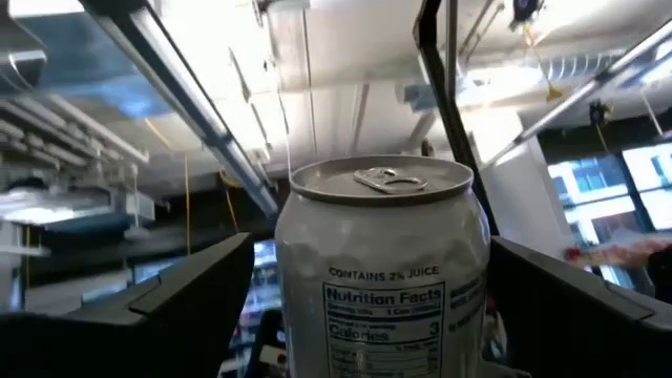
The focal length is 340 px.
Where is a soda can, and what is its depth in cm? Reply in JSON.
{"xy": [383, 234], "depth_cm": 7.5}
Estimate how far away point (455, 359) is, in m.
0.081
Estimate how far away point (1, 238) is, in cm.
336.1
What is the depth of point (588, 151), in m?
3.835
